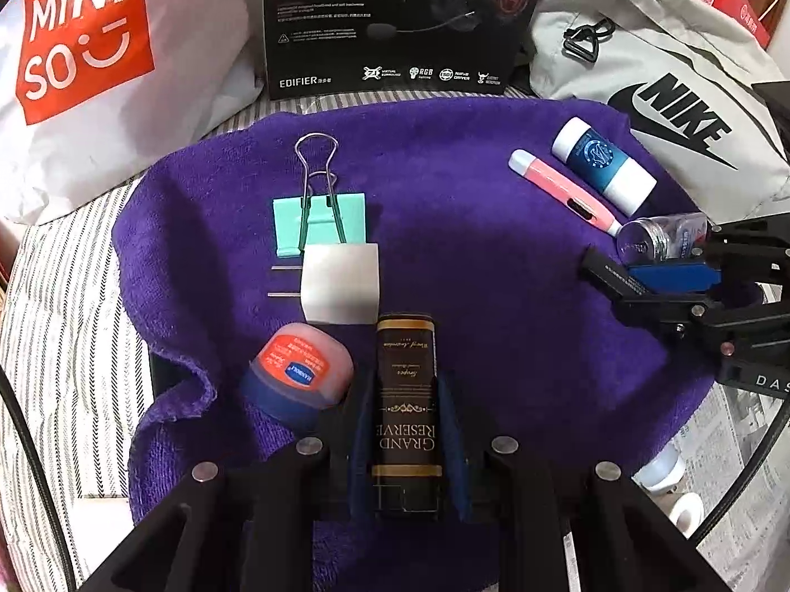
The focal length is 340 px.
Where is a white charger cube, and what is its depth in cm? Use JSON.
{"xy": [339, 283], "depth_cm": 11.8}
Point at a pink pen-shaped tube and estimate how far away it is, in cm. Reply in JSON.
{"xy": [564, 191], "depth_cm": 18.7}
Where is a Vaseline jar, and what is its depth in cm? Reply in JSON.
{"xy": [297, 370], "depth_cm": 10.7}
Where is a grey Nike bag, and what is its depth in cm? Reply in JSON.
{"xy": [662, 74], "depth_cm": 18.6}
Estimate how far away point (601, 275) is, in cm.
15.8
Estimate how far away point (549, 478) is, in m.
0.062
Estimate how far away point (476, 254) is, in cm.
16.5
